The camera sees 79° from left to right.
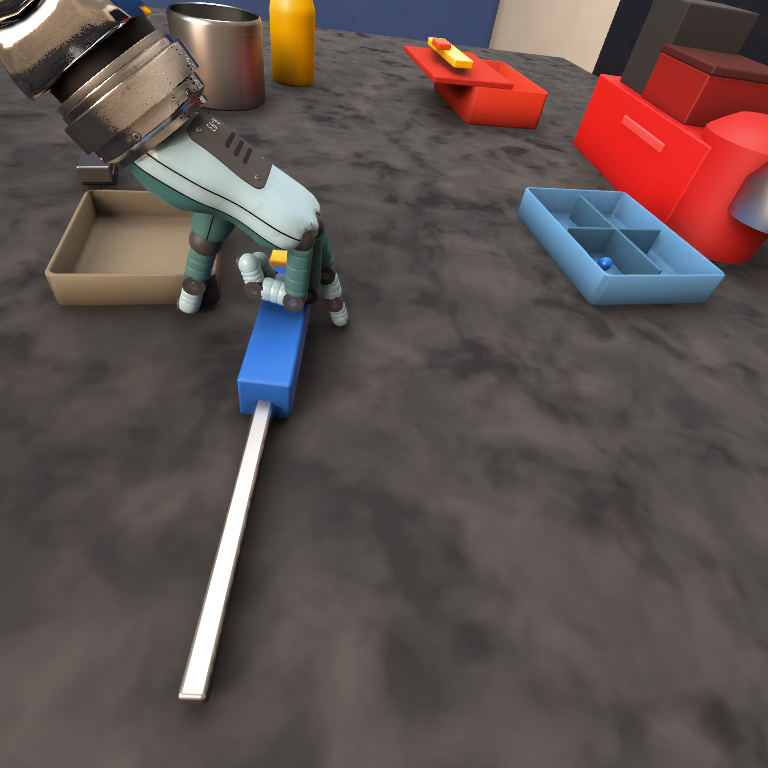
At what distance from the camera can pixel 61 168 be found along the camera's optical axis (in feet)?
1.409

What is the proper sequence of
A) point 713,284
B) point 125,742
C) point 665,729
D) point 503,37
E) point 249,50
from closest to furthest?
point 125,742
point 665,729
point 713,284
point 249,50
point 503,37

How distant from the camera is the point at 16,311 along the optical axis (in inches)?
11.49

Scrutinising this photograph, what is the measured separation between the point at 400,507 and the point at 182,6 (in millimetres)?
682

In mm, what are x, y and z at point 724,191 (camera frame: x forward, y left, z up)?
(438, -322, 182)

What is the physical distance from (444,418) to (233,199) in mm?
163

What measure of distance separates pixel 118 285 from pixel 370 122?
0.476 metres

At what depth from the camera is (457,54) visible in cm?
66.3

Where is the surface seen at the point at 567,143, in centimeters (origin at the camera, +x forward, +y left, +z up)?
(68.7, -27.2, 35.7)

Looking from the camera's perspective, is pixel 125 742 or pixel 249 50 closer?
pixel 125 742

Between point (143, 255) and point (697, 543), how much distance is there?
40.0 centimetres

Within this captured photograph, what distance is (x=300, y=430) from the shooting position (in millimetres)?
256

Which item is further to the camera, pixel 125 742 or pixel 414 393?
pixel 414 393

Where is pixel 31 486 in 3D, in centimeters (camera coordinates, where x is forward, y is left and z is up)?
(21.4, 16.3, -4.7)

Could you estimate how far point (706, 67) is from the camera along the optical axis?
1.493ft

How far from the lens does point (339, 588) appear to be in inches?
7.89

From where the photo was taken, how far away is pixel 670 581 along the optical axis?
22.3cm

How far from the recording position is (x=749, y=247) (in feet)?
1.527

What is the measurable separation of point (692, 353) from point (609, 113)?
410mm

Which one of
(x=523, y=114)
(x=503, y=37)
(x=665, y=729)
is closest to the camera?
(x=665, y=729)

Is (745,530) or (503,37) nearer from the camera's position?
(745,530)

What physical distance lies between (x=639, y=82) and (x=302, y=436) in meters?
0.614

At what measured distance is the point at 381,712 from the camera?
0.563ft
